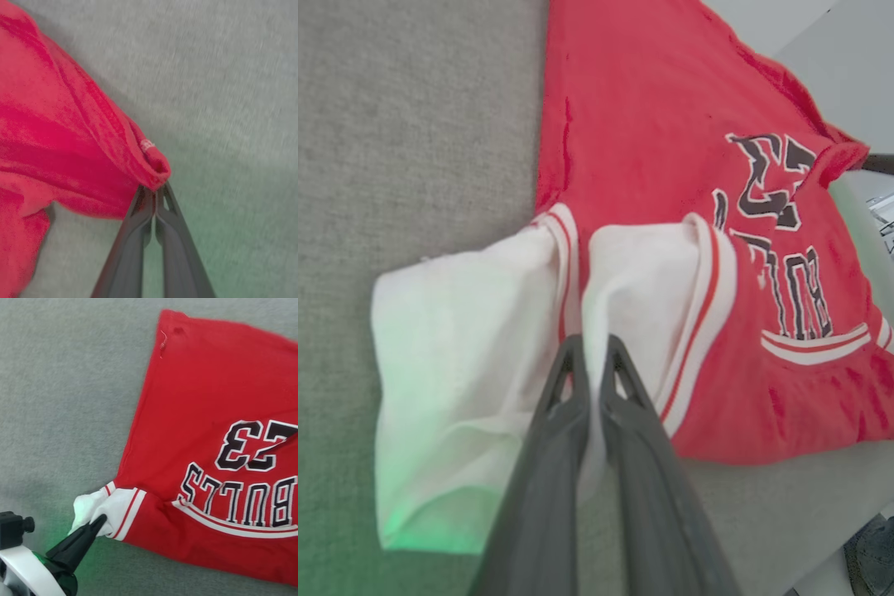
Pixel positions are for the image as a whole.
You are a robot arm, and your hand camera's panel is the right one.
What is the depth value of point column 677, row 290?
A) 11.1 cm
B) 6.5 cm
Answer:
A)
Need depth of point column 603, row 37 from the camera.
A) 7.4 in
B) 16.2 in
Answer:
A)
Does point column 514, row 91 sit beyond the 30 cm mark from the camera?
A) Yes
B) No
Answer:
B)
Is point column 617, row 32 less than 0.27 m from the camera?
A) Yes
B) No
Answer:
A)
